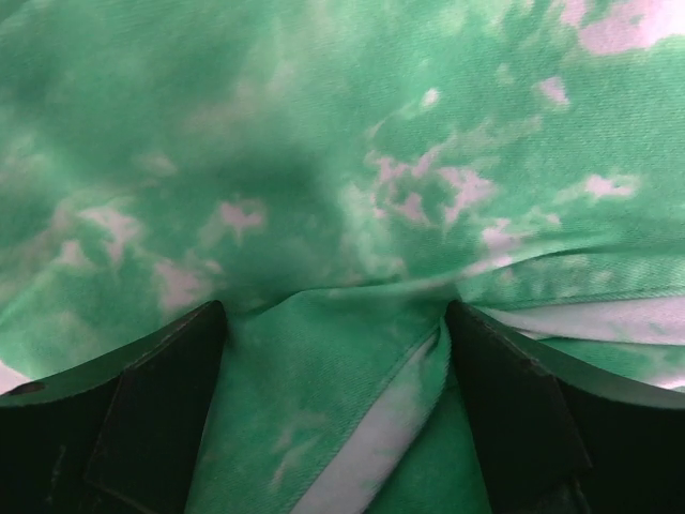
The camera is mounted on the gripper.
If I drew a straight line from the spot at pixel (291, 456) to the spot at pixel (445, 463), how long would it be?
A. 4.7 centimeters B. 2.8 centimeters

A. 4.7 centimeters

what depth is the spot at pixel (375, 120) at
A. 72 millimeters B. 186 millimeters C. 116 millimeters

C. 116 millimeters

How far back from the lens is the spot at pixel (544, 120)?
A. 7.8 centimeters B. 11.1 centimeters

B. 11.1 centimeters

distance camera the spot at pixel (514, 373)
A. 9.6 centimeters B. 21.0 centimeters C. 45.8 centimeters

A. 9.6 centimeters

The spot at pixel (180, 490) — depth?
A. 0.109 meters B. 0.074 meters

A. 0.109 meters

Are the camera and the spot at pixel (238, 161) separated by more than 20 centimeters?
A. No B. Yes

A. No

